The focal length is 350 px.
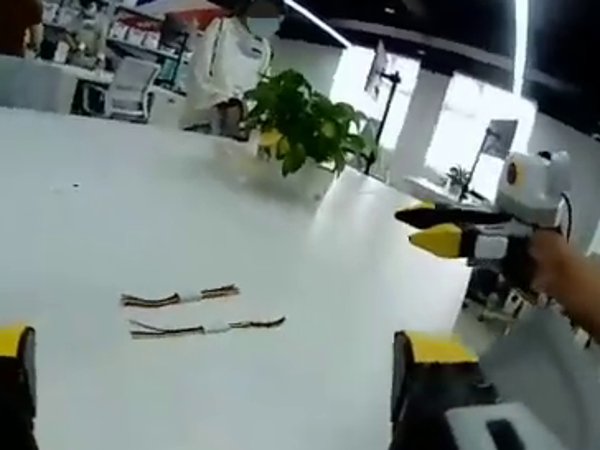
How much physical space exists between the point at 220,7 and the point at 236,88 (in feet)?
16.941

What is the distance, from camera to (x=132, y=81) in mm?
2609

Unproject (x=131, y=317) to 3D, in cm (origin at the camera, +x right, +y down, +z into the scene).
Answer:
(-16.2, 9.7, 31.0)

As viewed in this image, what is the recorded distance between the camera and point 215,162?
1.040 m

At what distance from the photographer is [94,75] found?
8.552 ft

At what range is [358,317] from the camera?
19.64 inches

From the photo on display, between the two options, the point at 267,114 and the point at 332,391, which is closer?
the point at 332,391

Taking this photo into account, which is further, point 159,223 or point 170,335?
point 159,223

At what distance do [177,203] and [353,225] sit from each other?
0.505m

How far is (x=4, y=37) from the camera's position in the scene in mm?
1398

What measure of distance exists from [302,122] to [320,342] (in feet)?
1.933

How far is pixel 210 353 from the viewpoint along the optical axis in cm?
31.8

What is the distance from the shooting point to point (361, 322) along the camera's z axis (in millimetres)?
488

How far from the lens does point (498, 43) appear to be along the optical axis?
3816 millimetres

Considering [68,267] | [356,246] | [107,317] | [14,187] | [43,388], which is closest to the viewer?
[43,388]

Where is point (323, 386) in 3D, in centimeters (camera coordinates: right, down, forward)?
(3.2, 16.8, 33.7)

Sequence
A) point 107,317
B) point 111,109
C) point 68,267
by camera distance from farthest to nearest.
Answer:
point 111,109 → point 68,267 → point 107,317

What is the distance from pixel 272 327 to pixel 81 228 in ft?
0.932

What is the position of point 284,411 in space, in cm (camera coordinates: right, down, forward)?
(-0.5, 17.0, 28.6)

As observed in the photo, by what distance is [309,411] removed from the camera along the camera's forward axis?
0.976 feet

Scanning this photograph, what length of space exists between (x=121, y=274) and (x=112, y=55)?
17.863ft

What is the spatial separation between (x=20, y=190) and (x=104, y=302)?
277mm

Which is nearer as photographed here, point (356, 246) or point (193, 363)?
point (193, 363)
